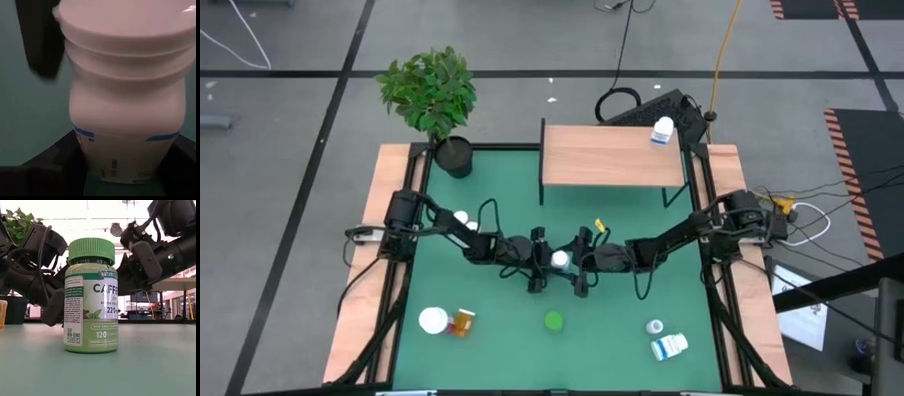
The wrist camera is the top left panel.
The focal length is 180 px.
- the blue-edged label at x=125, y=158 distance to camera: 7.2 centimetres
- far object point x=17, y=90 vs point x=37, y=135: point x=17, y=90
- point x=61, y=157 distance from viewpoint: 6.4 centimetres
